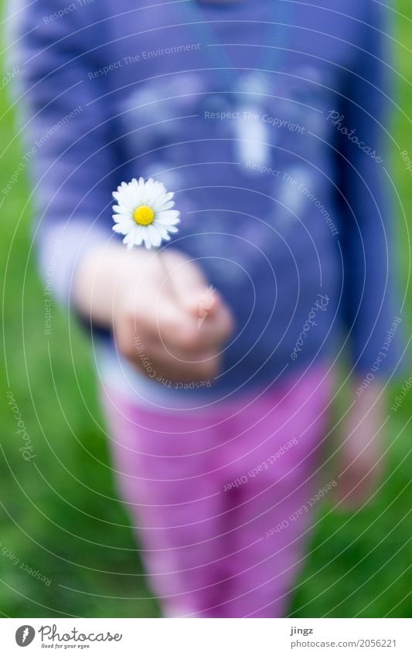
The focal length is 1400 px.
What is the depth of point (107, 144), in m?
1.336
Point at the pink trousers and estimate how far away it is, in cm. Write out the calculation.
Position in the image: (223, 494)
Opposite edges: (193, 615), (251, 397)
Apparent size = √((251 - 193)² + (615 - 397)²) = 226 px
True size ≈ 23.0 cm
Distance from the camera = focal length × true size / apparent size = 1400 × 23.0 / 226 = 142.5 cm
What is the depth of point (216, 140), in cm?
131.8
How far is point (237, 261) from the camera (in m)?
1.354
